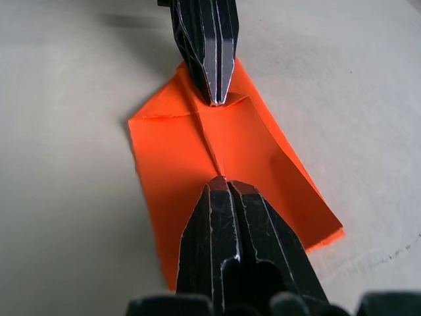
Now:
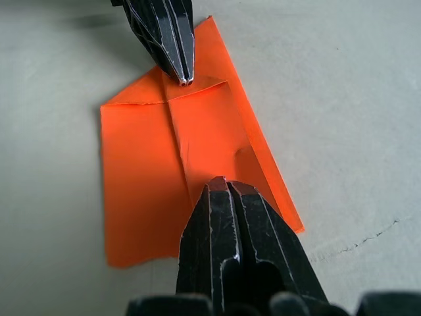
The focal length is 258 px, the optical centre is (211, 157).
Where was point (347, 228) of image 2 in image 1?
[380, 240]
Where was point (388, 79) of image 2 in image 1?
[397, 103]
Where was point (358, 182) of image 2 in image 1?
[384, 196]
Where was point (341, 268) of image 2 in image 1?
[380, 280]
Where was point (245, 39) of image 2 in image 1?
[269, 55]
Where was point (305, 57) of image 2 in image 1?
[324, 77]
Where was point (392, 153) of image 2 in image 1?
[410, 171]
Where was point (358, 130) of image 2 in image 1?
[378, 147]
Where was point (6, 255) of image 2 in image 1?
[44, 262]
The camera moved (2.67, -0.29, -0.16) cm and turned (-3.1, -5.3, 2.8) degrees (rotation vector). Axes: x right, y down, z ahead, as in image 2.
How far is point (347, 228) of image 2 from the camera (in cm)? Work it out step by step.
In image 1: (380, 240)
Lens distortion: small
With the camera's turn undone = (380, 240) rotated by (3.1, 5.3, -2.8) degrees = (417, 221)
Shift in x = 417 − 347 = 70 px
Pixels from centre = 417 − 211 = 206 px
Depth = (focal length × move right − pixels from centre × move ahead) ÷ shift = (258 × 2.67 − 206 × (-0.16)) ÷ 70 = (688.86 − (-32.96)) ÷ 70 = 721.82 ÷ 70 = 10.3 cm
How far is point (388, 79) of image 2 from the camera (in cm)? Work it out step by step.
In image 1: (397, 103)
Lens distortion: small
With the camera's turn undone = (397, 103) rotated by (3.1, 5.3, -2.8) degrees = (436, 73)
Shift in x = 436 − 388 = 48 px
Pixels from centre = 436 − 211 = 225 px
Depth = (focal length × move right − pixels from centre × move ahead) ÷ shift = (258 × 2.67 − 225 × (-0.16)) ÷ 48 = (688.86 − (-36)) ÷ 48 = 724.86 ÷ 48 = 15.1 cm
